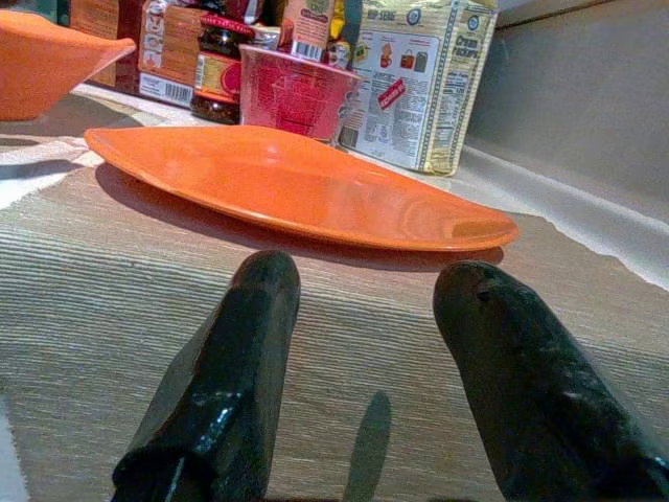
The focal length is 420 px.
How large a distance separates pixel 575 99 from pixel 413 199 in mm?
243

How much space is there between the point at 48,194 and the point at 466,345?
0.16m

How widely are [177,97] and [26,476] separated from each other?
1.456ft

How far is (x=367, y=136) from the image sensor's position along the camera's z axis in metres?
0.52

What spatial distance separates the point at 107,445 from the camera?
0.16m

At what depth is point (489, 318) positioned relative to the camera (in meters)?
0.08

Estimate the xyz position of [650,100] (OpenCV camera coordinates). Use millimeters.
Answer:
(241, -109, 320)

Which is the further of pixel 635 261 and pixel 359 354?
pixel 635 261

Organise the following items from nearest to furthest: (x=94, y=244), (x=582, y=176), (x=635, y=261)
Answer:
(x=94, y=244), (x=635, y=261), (x=582, y=176)

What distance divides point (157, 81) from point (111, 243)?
0.45m

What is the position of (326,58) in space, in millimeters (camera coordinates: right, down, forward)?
(-7, -193, 438)

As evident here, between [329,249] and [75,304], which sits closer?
[75,304]

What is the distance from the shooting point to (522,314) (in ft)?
0.24

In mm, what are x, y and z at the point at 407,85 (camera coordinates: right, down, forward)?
(80, -173, 459)

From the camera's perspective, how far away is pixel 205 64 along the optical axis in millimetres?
465

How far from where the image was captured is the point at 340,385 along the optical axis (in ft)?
0.51

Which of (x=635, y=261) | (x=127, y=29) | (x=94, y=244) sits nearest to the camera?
(x=94, y=244)

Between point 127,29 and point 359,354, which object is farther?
point 127,29

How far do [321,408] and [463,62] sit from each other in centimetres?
40.9

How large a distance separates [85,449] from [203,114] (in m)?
0.39

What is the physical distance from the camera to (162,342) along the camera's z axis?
0.14m

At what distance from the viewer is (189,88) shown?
51.5cm

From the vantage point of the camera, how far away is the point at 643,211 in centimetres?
30.8
